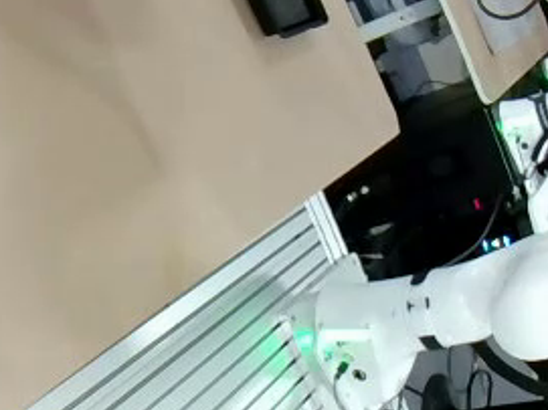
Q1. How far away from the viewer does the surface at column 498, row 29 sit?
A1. The z-distance from the camera to the surface at column 498, row 29 is 223.1 cm.

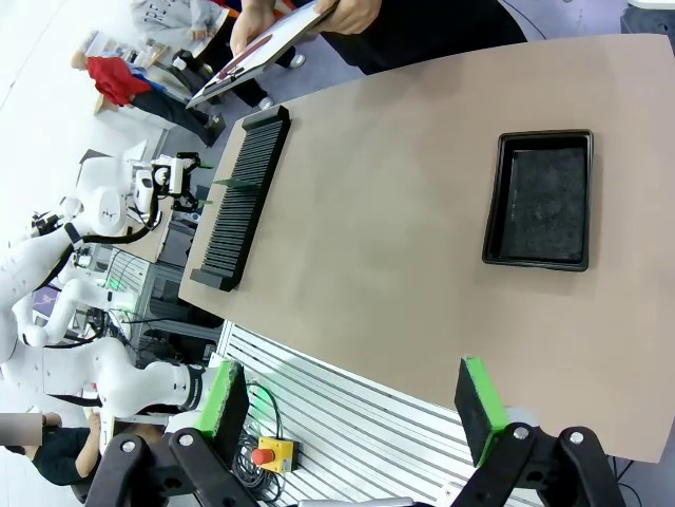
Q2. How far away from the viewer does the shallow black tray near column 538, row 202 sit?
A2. The z-distance from the camera to the shallow black tray near column 538, row 202 is 44.3 cm.

